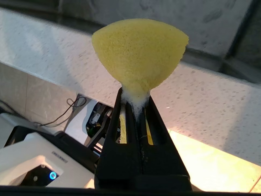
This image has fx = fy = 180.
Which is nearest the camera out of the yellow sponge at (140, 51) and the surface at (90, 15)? Going with the yellow sponge at (140, 51).
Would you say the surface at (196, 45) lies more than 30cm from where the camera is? yes
